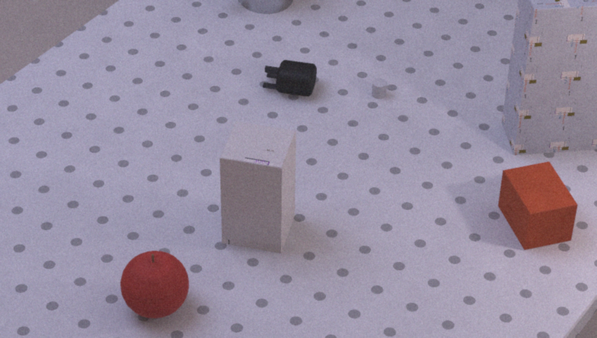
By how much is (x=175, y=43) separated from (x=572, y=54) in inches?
21.17

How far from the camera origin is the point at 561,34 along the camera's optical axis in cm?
167.7

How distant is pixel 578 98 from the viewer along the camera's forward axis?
5.716ft

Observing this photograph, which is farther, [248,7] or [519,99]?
[248,7]

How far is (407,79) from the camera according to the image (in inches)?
74.81

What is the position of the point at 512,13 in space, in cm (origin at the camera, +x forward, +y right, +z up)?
(201.4, 29.0, 21.0)

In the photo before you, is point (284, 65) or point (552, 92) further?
point (284, 65)

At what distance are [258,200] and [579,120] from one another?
1.370 ft

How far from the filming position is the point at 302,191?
5.691ft

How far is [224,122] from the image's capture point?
6.001 feet

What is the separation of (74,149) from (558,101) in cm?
57.7

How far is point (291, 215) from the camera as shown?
66.07 inches

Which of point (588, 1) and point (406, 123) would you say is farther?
point (406, 123)

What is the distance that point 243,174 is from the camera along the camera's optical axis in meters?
1.592

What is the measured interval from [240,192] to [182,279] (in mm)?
121

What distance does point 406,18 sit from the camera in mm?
2002

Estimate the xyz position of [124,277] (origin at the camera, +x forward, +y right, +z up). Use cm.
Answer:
(155.0, -18.0, -11.3)
